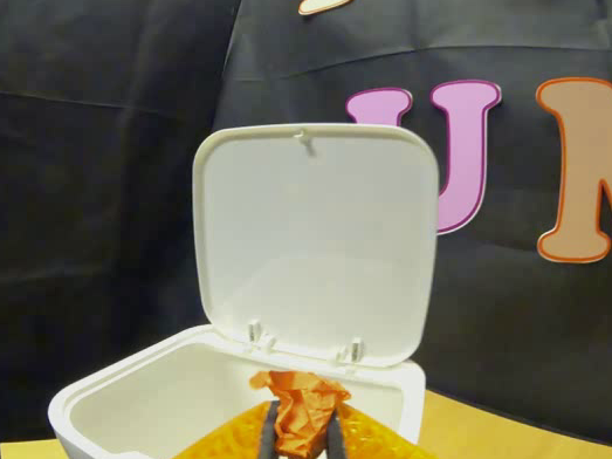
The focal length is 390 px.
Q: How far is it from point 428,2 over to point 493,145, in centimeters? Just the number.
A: 34.6
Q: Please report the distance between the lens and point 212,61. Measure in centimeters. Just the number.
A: 95.9
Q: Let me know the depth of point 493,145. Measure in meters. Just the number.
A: 0.565
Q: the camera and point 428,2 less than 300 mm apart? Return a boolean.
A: false
